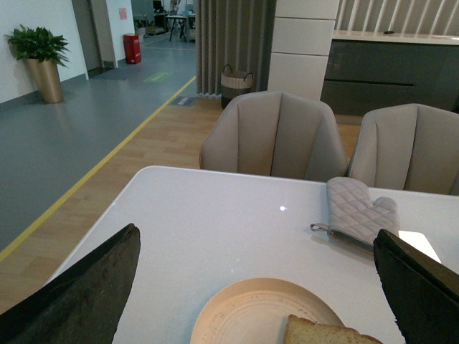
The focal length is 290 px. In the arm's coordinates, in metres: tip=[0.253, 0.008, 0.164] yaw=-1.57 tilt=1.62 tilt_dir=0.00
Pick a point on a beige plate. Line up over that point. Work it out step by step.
Beige plate: at (247, 313)
Going straight down, the gripper lands: below the image
Offset right in the image ≈ 0.033 m
Offset up in the image ≈ 0.220 m
Image right, in the arm's axes = (cos(yaw), sin(yaw)) = (cos(-1.57), sin(-1.57)) = (0.001, -1.000)
Image up, in the arm's axes = (-sin(yaw), cos(yaw)) = (1.000, 0.001)
Move = offset right × image right + offset up × image up = 0.033 × (0.001, -1.000) + 0.220 × (1.000, 0.001) = (0.220, -0.033) m
New position = tip + move = (0.253, 0.008) + (0.220, -0.033) = (0.473, -0.025) m
Length of the move = √(0.220² + (-0.033)²) = 0.222 m
Lined up before the move (within 0.02 m)? 0.222 ≥ 0.02, so no
